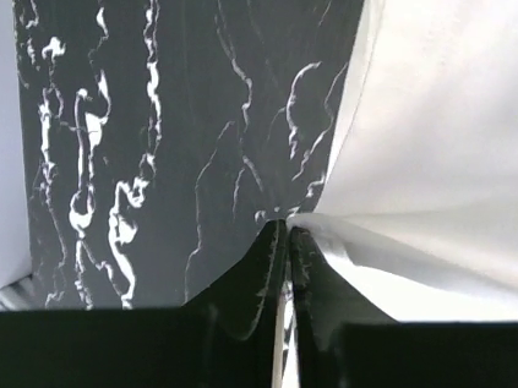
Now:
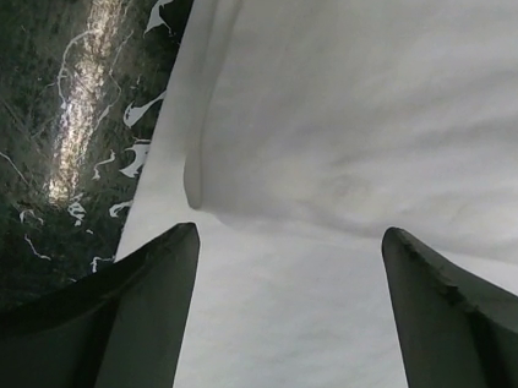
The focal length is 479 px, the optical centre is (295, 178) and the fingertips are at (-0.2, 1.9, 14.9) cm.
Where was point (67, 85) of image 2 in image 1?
[293, 110]
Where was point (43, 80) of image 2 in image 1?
[278, 104]
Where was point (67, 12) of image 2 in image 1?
[298, 52]
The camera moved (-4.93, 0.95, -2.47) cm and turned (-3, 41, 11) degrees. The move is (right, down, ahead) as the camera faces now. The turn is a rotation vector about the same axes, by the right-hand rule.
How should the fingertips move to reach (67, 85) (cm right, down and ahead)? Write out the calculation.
Same point in image 1: (293, 110)
Lens distortion: small
Corrected for the turn = (293, 110) rotated by (3, -41, -11) degrees = (-149, 99)
Parallax in x = -149 - 67 = -216 px
Pixels from centre = -149 - 295 = -444 px
Depth = (focal length * move right - pixels from centre * move ahead) / parallax = (479 * (-4.93) - (-444) * (-2.47)) / (-216) = (-2361.47 - 1096.68) / (-216) = -3458.15 / (-216) = 16.0 cm
Right of the camera = (x - centre x) * depth / focal length = (67 - 295) * 16.0 / 479 = -7.6 cm
Down from the camera = (y - centre y) * depth / focal length = (85 - 178) * 16.0 / 479 = -3.1 cm
From the fingertips = (right, down, depth) - fingertips = (-7.6, -3.1, 16.0) - (-0.2, 1.9, 14.9) = (-7.4, -5.0, 1.1) cm
If I closed now, would that point be between the fingertips? no
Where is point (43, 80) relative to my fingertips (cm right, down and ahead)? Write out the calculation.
Same point in image 1: (278, 104)
Lens distortion: small
Corrected for the turn = (278, 104) rotated by (3, -41, -11) degrees = (-179, 93)
Parallax in x = -179 - 43 = -222 px
Pixels from centre = -179 - 295 = -474 px
Depth = (focal length * move right - pixels from centre * move ahead) / parallax = (479 * (-4.93) - (-474) * (-2.47)) / (-222) = (-2361.47 - 1170.78) / (-222) = -3532.25 / (-222) = 15.9 cm
Right of the camera = (x - centre x) * depth / focal length = (43 - 295) * 15.9 / 479 = -8.4 cm
Down from the camera = (y - centre y) * depth / focal length = (80 - 178) * 15.9 / 479 = -3.3 cm
From the fingertips = (right, down, depth) - fingertips = (-8.4, -3.3, 15.9) - (-0.2, 1.9, 14.9) = (-8.2, -5.2, 1.0) cm
If I closed now, would that point be between the fingertips? no
